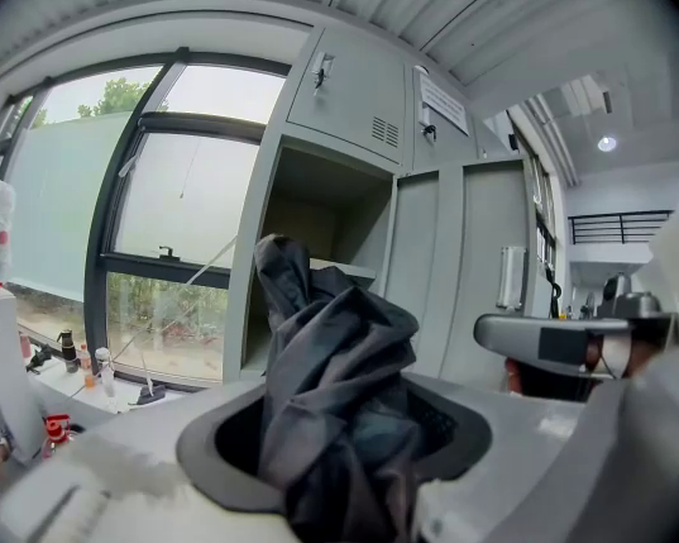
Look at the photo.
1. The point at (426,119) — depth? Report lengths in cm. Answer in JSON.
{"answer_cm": 41.4}
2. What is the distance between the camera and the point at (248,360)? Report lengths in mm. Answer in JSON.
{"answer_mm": 304}
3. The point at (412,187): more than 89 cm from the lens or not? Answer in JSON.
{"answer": false}
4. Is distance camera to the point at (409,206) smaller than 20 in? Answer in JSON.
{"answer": true}
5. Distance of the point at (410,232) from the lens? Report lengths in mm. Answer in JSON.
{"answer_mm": 355}
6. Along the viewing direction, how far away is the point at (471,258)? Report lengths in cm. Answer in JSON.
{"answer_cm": 27.2}
